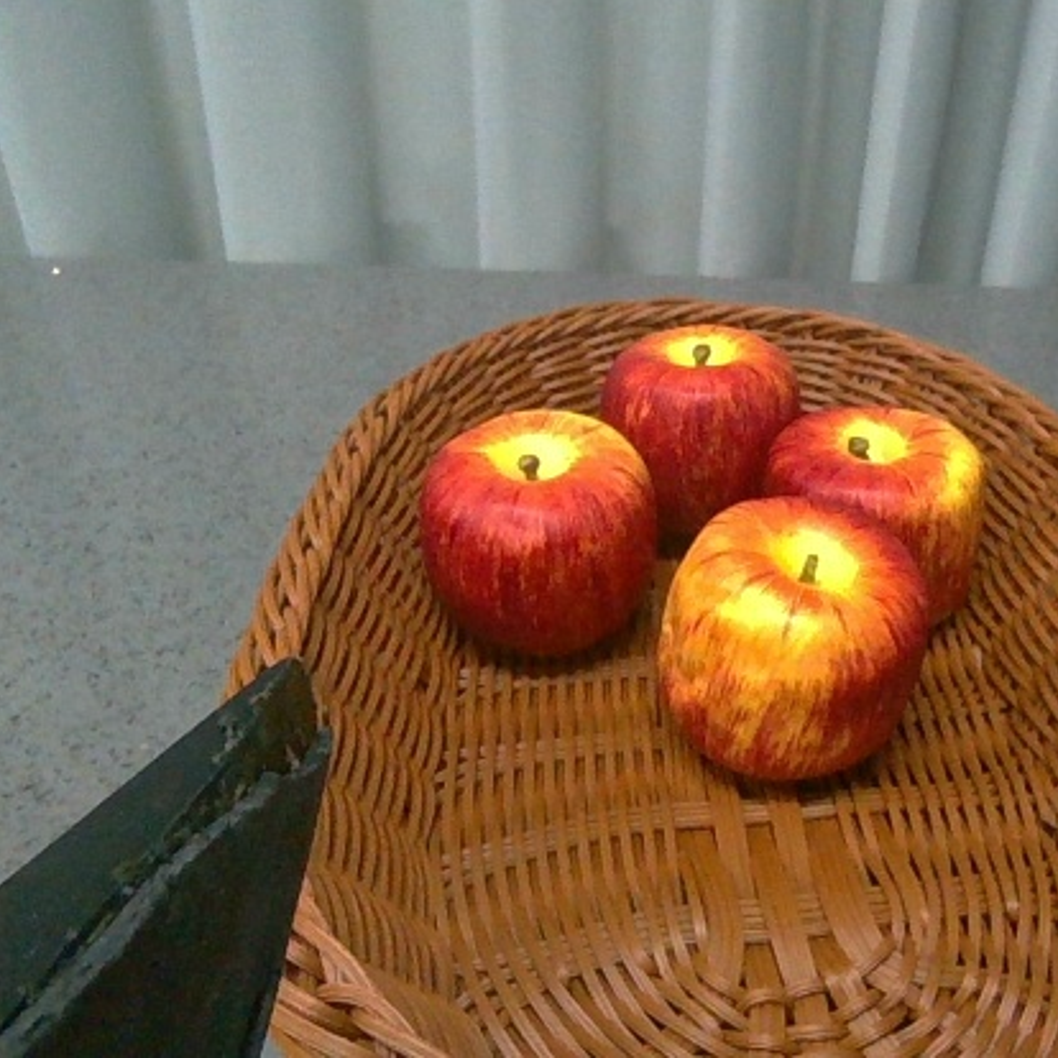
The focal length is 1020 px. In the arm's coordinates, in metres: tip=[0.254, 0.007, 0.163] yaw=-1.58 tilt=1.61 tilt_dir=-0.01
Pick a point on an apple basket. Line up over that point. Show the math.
Apple basket: at (366, 599)
Where the gripper would land: below the image
Offset right in the image ≈ -0.080 m
Offset up in the image ≈ 0.151 m
Image right, in the arm's axes = (cos(yaw), sin(yaw)) = (cos(-1.58), sin(-1.58)) = (-0.009, -1.000)
Image up, in the arm's axes = (-sin(yaw), cos(yaw)) = (1.000, -0.009)
Move = offset right · image right + offset up · image up = -0.080 · (-0.009, -1.000) + 0.151 · (1.000, -0.009) = (0.152, 0.079) m
New position = tip + move = (0.254, 0.007) + (0.152, 0.079) = (0.406, 0.086) m
Length of the move = √(0.152² + 0.079²) = 0.171 m
Lined up to begin with (within 0.02 m)? 0.171 ≥ 0.02, so no
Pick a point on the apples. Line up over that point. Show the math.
Apples: at (796, 632)
Where the gripper would land: below the image
Offset right in the image ≈ 0.031 m
Offset up in the image ≈ 0.115 m
Image right, in the arm's axes = (cos(yaw), sin(yaw)) = (cos(-1.58), sin(-1.58)) = (-0.009, -1.000)
Image up, in the arm's axes = (-sin(yaw), cos(yaw)) = (1.000, -0.009)
Move = offset right · image right + offset up · image up = 0.031 · (-0.009, -1.000) + 0.115 · (1.000, -0.009) = (0.115, -0.032) m
New position = tip + move = (0.254, 0.007) + (0.115, -0.032) = (0.369, -0.025) m
Length of the move = √(0.115² + (-0.032)²) = 0.119 m
Lined up to begin with (within 0.02 m)? 0.119 ≥ 0.02, so no
